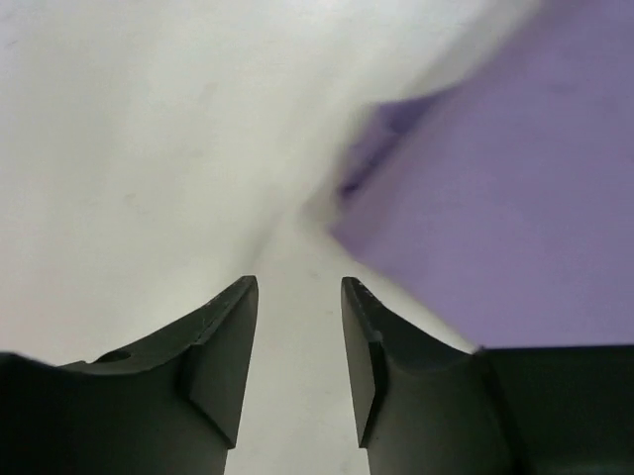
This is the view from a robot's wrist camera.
Give me the direct distance from the spot at (215,264) to the lavender t-shirt at (495,198). In cm, please.
The lavender t-shirt at (495,198) lies at a distance from the spot at (215,264) of about 16.1 cm.

Please tell me whether the spot at (142,250) or the spot at (56,51) is farther from the camera.
Seen from the camera, of the spot at (142,250) and the spot at (56,51) the further one is the spot at (142,250).

What's the camera depth reading for the spot at (19,342), in cm?
The z-distance from the camera to the spot at (19,342) is 27.0 cm.

How far back from the lens is the lavender t-shirt at (495,198), in cm?
The distance from the camera to the lavender t-shirt at (495,198) is 20.2 cm.

If I'm looking through this camera, how far away is the spot at (215,264), in cm?
The z-distance from the camera to the spot at (215,264) is 23.2 cm.

